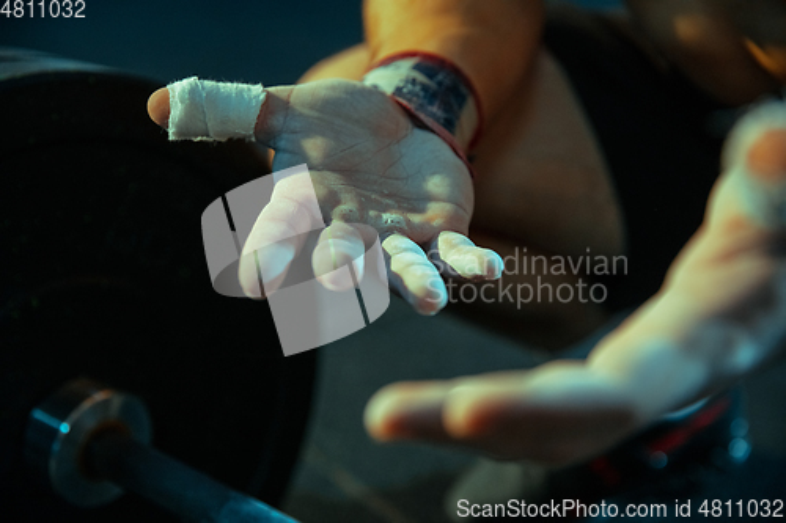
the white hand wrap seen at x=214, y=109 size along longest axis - 4 cm.
